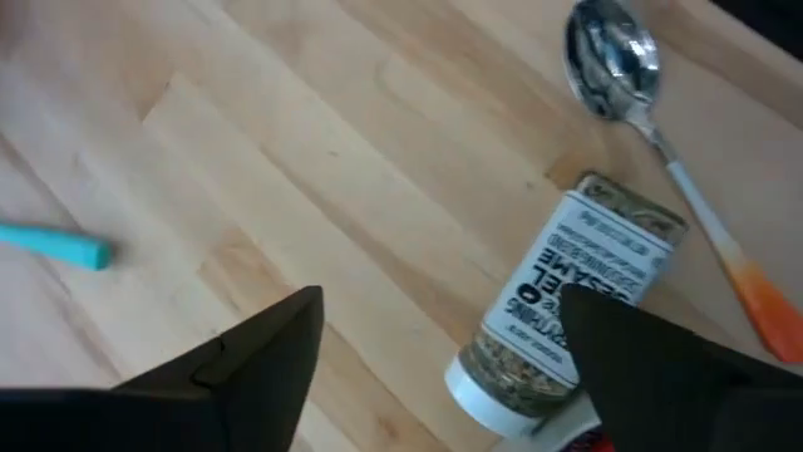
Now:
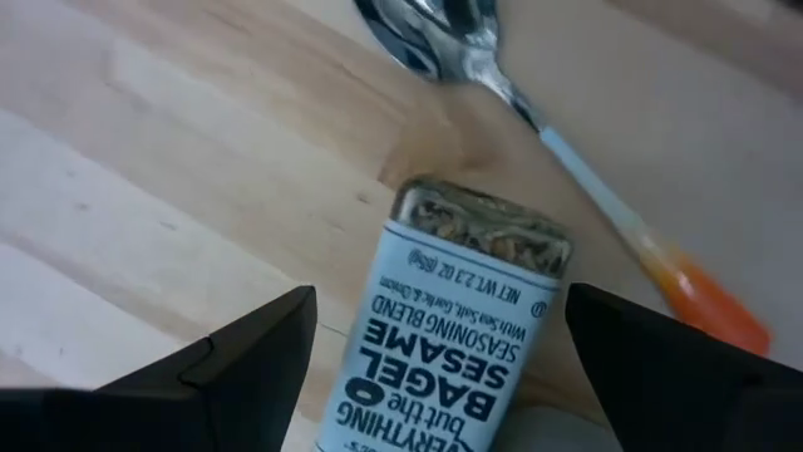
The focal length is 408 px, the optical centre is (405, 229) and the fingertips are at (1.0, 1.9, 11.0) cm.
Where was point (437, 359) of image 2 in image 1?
[582, 281]
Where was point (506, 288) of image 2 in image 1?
[639, 245]
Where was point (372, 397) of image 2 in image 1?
[532, 298]
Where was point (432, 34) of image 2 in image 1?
[613, 90]
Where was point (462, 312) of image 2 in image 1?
[606, 254]
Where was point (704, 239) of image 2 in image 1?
[777, 260]
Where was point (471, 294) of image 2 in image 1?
[615, 244]
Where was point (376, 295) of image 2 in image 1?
[552, 233]
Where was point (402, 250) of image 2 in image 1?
[576, 209]
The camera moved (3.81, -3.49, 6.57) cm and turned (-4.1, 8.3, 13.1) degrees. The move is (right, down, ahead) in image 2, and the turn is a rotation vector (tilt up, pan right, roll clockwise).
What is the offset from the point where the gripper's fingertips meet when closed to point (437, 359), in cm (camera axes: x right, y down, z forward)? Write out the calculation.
In image 1: (582, 281)
Lens distortion: small
With the camera's turn undone = (582, 281) rotated by (4.1, -8.3, -13.1) degrees = (519, 217)
Disparity in y = 217 − 359 = -142 px
Pixels from centre = 217 − 229 = -12 px
Depth = (focal length × move down − pixels from centre × move ahead) ÷ disparity = (408 × (-3.49) − (-12) × 6.57) ÷ (-142) = (-1423.92 − (-78.84)) ÷ (-142) = -1345.08 ÷ (-142) = 9.5 cm
Right of the camera = (x − centre x) × depth ÷ focal length = (437 − 405) × 9.5 ÷ 408 = 0.7 cm
Down from the camera = (y − centre y) × depth ÷ focal length = (359 − 229) × 9.5 ÷ 408 = 3.0 cm
Offset = (right, down, depth) − fingertips = (0.7, 3.0, 9.5) − (1.0, 1.9, 11.0) = (-0.3, 1.1, -1.5) cm
Would closing now pinch that exact spot? yes
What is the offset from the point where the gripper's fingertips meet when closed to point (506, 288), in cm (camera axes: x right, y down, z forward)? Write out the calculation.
In image 1: (639, 245)
Lens distortion: small
With the camera's turn undone = (639, 245) rotated by (4.1, -8.3, -13.1) degrees = (562, 172)
Disparity in y = 172 − 288 = -116 px
Pixels from centre = 172 − 229 = -57 px
Depth = (focal length × move down − pixels from centre × move ahead) ÷ disparity = (408 × (-3.49) − (-57) × 6.57) ÷ (-116) = (-1423.92 − (-374.49)) ÷ (-116) = -1049.43 ÷ (-116) = 9.0 cm
Right of the camera = (x − centre x) × depth ÷ focal length = (506 − 405) × 9.0 ÷ 408 = 2.2 cm
Down from the camera = (y − centre y) × depth ÷ focal length = (288 − 229) × 9.0 ÷ 408 = 1.3 cm
Offset = (right, down, depth) − fingertips = (2.2, 1.3, 9.0) − (1.0, 1.9, 11.0) = (1.2, -0.6, -2.0) cm
Would closing now pinch that exact spot? maybe
